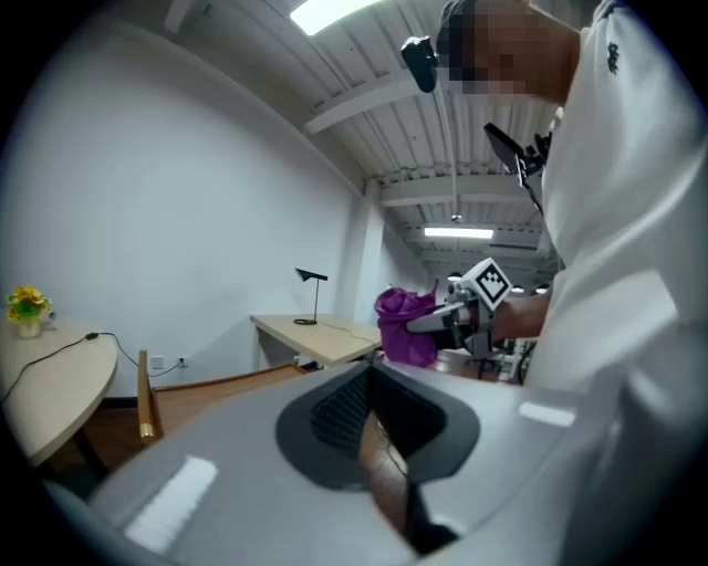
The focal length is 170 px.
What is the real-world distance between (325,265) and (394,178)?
1.765 meters

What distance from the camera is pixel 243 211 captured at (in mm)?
1164

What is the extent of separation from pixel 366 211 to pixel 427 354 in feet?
7.924

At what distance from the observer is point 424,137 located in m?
1.508

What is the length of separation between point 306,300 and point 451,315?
5.737ft

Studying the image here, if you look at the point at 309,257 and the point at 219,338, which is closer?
the point at 219,338

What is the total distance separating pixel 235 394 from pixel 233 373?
1027 mm

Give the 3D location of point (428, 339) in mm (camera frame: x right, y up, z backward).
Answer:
(116, -98, -248)

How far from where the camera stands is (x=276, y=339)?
150.4 cm

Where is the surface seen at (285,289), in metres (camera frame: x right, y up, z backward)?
(-0.705, -0.099, -1.587)

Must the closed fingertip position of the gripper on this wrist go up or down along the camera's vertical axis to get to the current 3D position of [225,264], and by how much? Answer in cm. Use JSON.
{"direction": "up", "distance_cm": 16.5}

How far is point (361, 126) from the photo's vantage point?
1.524 metres

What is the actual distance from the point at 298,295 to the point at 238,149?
1485 mm

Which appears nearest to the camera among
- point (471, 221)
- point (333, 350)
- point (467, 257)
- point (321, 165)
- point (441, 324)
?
point (441, 324)

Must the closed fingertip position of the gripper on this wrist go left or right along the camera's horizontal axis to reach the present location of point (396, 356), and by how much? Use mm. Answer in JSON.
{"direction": "right", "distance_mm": 56}

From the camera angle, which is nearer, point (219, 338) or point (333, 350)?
point (333, 350)

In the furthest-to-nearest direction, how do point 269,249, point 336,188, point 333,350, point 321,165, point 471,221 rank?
1. point 471,221
2. point 336,188
3. point 321,165
4. point 269,249
5. point 333,350

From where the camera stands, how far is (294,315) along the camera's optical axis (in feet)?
5.449

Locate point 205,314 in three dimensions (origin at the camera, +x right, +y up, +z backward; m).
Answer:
(-1.129, -0.264, -0.978)

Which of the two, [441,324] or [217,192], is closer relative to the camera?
[441,324]

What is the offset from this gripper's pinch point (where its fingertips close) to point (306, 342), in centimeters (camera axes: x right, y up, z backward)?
(-30.6, -32.6, -83.4)

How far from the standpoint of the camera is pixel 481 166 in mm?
1620

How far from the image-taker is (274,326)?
113.1 centimetres

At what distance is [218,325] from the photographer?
41.83 inches

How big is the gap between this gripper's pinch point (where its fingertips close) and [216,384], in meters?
0.726

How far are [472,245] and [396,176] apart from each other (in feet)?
10.186

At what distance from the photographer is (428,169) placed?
201.1cm
